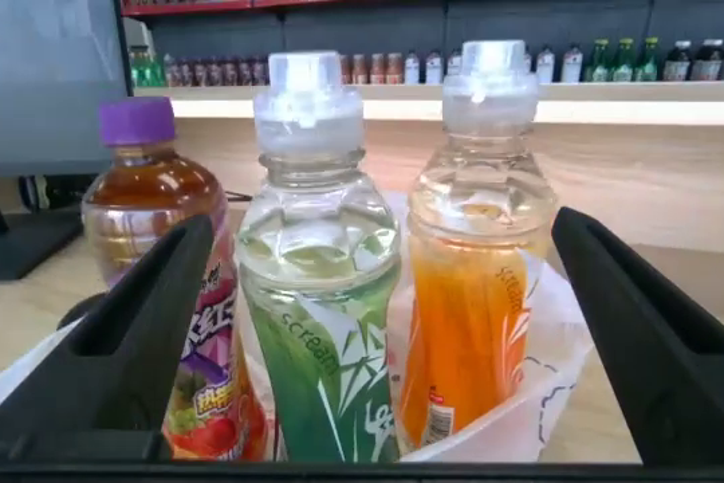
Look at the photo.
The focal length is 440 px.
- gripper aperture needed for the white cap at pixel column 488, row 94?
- It's about 3.6 cm across.
